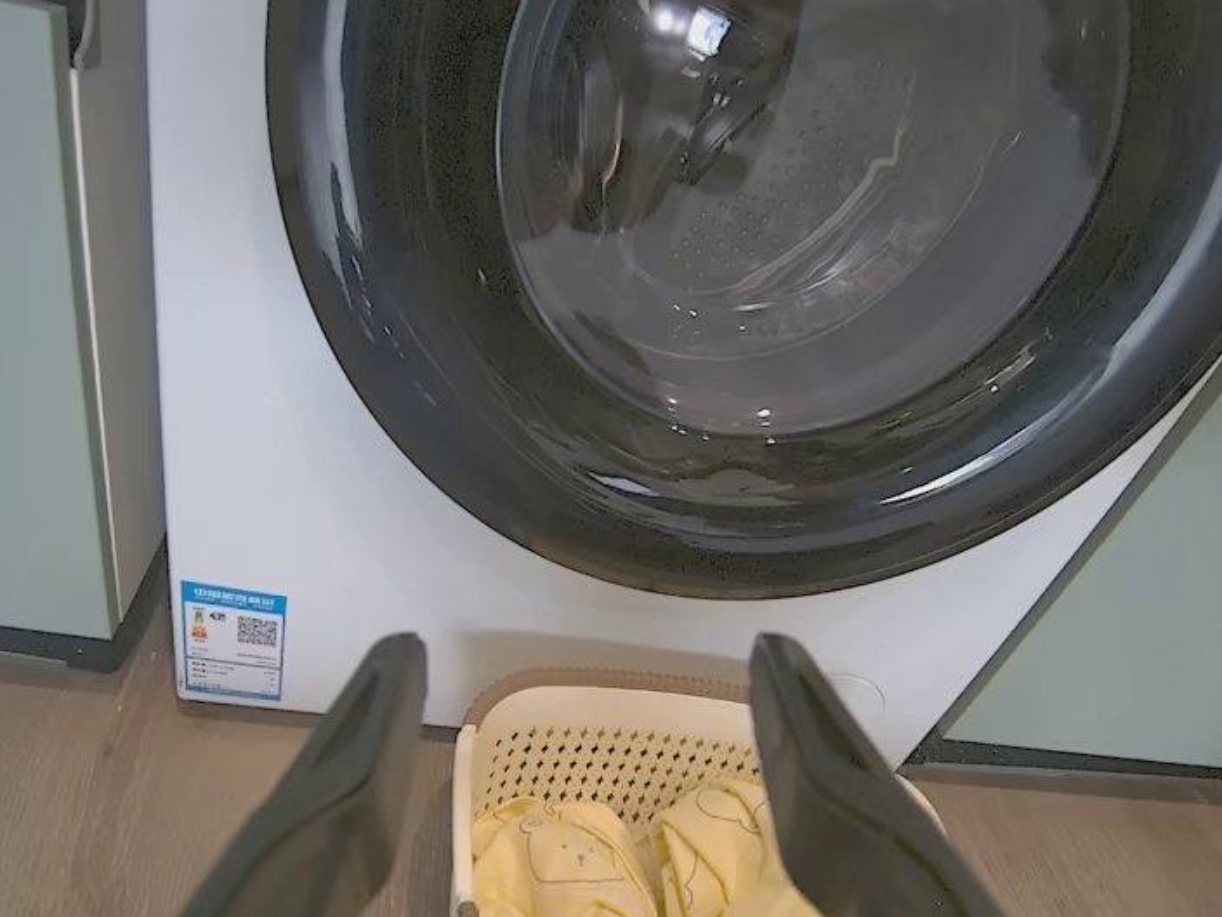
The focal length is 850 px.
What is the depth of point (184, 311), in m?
0.430
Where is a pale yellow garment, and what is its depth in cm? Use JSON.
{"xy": [563, 895], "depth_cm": 51.7}
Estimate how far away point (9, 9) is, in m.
0.338
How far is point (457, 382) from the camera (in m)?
0.441
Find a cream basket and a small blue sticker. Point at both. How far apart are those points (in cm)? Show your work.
Cream basket: at (617, 738), depth: about 60.4 cm
Small blue sticker: at (229, 617), depth: about 57.2 cm
Offset across the image: about 27.6 cm
Depth offset = 60.4 - 57.2 = 3.2 cm
Distance = sqrt(offset across the image^2 + depth offset^2) = sqrt(27.6^2 + 3.2^2) = 27.8 cm
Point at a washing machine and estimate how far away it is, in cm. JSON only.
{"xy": [724, 252], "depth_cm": 45.4}
